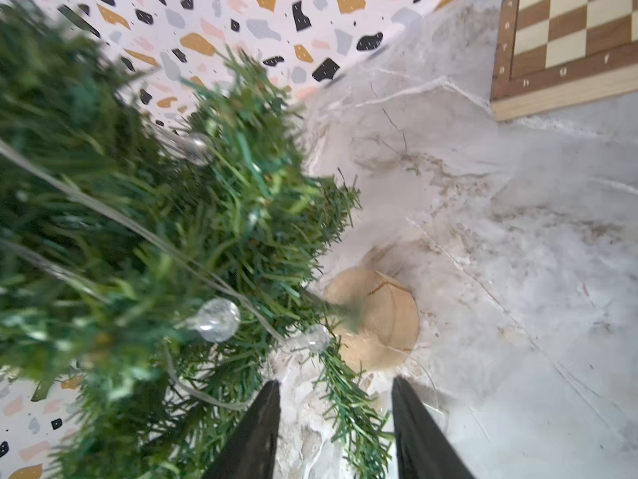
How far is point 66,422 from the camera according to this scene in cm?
63.0

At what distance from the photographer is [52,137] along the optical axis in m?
0.090

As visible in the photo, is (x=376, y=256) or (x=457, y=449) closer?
(x=457, y=449)

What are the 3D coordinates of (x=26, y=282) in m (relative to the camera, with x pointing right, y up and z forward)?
(-0.101, -0.014, 0.100)

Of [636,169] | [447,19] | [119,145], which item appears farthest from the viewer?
[447,19]

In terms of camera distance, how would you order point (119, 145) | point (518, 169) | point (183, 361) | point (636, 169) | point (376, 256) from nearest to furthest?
point (119, 145) → point (183, 361) → point (636, 169) → point (518, 169) → point (376, 256)

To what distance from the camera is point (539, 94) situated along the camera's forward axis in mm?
226

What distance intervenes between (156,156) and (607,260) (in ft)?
0.956

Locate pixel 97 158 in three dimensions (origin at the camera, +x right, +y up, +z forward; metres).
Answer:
(-0.078, 0.027, 0.102)

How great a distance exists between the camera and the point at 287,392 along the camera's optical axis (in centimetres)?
36.0

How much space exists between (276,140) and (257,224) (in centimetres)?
3.1

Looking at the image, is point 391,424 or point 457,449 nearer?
point 457,449

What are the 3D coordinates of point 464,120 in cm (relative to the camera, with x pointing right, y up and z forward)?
(16.4, 12.5, 29.6)

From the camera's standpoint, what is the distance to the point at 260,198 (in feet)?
0.314

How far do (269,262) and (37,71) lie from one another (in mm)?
97

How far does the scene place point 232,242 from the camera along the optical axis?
0.118 m

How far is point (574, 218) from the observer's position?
204mm

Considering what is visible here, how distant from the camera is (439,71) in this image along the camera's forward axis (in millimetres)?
342

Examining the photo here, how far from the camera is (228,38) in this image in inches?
19.99

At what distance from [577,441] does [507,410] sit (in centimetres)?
4.1

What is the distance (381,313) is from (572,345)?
0.139 metres

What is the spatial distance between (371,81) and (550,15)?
23.8 centimetres

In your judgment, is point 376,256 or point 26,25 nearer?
point 26,25
